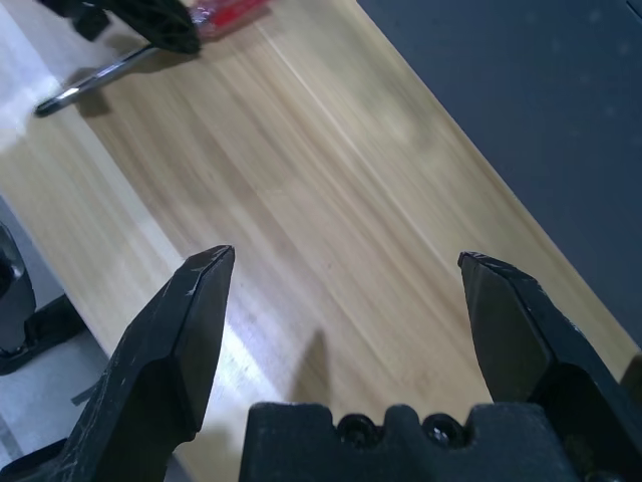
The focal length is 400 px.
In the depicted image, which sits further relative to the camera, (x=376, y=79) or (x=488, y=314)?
(x=376, y=79)

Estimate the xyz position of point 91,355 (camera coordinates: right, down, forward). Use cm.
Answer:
(-37.6, 20.0, 66.8)

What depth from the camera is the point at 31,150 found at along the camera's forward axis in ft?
0.692

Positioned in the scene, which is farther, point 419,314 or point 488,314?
point 419,314

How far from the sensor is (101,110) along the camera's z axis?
231 mm

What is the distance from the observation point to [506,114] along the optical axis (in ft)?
0.940

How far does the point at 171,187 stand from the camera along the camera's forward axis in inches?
8.94

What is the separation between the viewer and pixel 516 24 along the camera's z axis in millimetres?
252

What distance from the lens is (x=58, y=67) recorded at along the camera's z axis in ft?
0.761

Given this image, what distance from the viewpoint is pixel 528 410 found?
0.063 meters

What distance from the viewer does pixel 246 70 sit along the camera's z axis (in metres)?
0.275

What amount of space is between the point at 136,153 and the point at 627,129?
0.289 meters

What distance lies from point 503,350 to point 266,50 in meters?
0.264

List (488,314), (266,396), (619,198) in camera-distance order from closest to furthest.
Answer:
(488,314) < (266,396) < (619,198)

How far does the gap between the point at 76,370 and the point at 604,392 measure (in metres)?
0.760

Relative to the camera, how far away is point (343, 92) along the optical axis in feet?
0.966

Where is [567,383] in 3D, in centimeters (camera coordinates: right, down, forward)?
(5.0, 2.8, 7.7)

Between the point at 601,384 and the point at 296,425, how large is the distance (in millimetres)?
56

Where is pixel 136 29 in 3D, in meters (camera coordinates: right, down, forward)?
(-0.099, -0.116, 0.220)

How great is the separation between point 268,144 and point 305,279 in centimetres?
9.2

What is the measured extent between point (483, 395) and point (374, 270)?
0.325 ft

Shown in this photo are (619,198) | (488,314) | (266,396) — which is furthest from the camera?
(619,198)

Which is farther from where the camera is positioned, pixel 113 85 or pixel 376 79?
pixel 376 79
